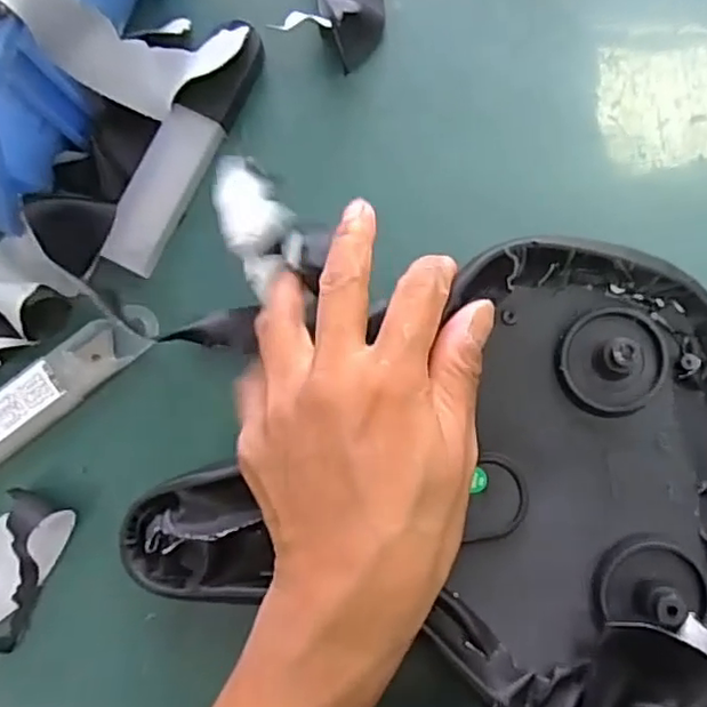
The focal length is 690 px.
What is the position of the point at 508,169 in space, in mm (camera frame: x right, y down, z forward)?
(79, -90, 340)

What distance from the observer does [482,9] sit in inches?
13.70

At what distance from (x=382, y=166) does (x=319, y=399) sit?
0.540 ft

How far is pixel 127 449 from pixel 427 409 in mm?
169

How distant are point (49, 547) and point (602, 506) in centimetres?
24.4

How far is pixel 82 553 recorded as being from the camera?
32.5 centimetres

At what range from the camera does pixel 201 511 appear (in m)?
0.278

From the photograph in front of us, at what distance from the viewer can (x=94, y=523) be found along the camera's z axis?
32.8 cm

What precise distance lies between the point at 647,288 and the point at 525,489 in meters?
0.090

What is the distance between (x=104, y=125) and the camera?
1.130 feet

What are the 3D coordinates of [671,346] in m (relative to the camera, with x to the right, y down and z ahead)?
(0.128, -0.002, 0.265)

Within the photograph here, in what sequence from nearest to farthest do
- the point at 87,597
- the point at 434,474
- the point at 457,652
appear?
the point at 434,474 → the point at 457,652 → the point at 87,597

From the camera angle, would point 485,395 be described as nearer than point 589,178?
Yes

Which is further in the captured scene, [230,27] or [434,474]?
[230,27]

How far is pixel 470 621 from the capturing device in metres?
0.244

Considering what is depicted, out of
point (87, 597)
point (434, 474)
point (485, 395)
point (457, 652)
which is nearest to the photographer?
point (434, 474)

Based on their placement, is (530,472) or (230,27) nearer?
(530,472)

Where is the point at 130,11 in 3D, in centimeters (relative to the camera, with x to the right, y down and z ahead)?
(-10.4, -16.3, 35.4)

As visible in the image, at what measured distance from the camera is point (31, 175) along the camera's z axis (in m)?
0.324

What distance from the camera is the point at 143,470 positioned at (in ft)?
1.073

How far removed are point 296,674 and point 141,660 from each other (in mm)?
144

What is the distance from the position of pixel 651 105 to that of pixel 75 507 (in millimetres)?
330

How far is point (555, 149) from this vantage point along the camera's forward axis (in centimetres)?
33.7
